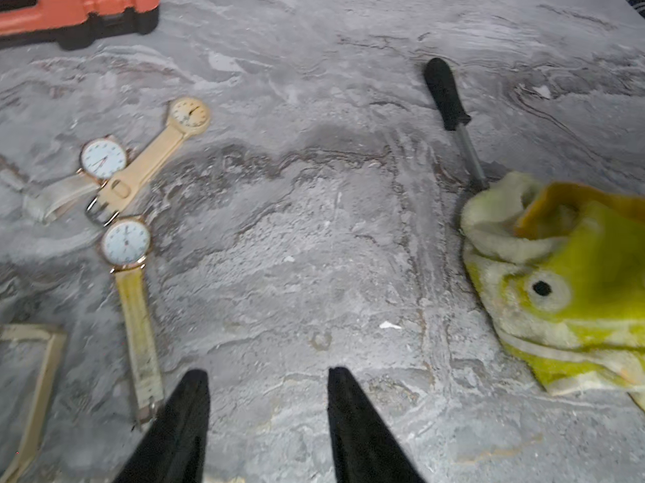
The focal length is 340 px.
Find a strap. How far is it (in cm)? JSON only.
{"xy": [47, 205], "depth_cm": 22.3}
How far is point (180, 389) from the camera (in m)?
0.084
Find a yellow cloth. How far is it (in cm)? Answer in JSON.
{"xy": [585, 266], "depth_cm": 20.8}
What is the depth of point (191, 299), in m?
0.222
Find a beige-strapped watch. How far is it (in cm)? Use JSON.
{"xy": [189, 114], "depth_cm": 27.0}
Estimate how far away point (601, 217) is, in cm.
21.1
